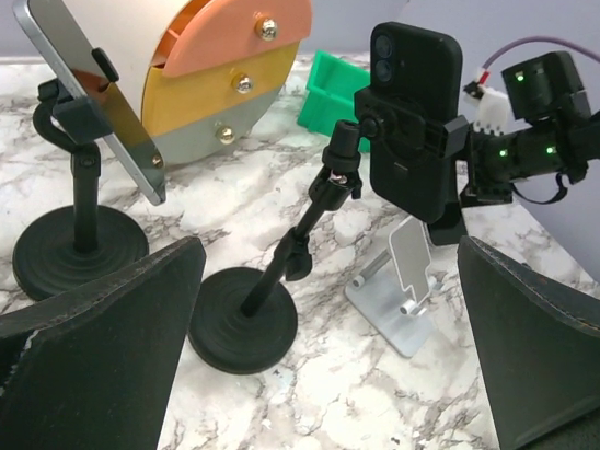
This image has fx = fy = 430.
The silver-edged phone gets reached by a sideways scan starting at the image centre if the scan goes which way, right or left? left
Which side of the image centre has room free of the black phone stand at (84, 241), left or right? right
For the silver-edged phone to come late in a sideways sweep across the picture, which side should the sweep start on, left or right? right
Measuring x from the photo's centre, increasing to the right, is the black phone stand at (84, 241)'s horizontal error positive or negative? negative
